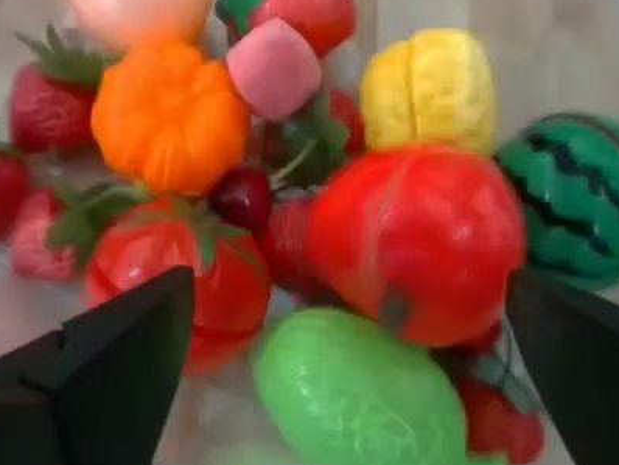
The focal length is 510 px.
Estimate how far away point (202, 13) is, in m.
0.174
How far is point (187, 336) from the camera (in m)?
0.100
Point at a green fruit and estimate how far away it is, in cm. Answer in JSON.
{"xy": [349, 392], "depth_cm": 13.3}
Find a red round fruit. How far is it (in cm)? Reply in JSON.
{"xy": [419, 241], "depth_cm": 12.5}
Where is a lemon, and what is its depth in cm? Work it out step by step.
Location: (430, 92)
Edge pixels: (360, 91), (495, 91)
Size in the image = 495 - 360 = 135 px
Real size ~ 4.6 cm
Distance = focal length * real size / size in the image = 510 * 4.6 / 135 = 17.4 cm
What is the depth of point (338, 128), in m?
0.172
